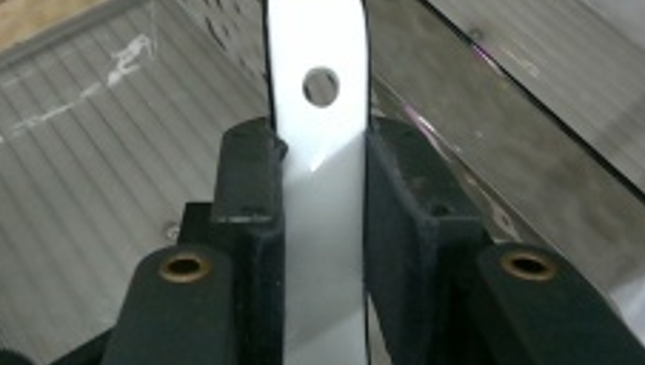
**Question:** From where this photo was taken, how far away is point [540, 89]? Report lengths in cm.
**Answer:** 32.7 cm

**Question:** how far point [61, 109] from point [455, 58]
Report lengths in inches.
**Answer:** 6.9 in

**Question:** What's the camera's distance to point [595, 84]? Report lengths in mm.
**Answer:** 335 mm

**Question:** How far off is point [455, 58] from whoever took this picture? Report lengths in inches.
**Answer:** 9.5 in

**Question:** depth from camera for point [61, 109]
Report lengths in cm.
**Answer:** 27.5 cm

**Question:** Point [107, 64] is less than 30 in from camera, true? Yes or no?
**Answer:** Yes

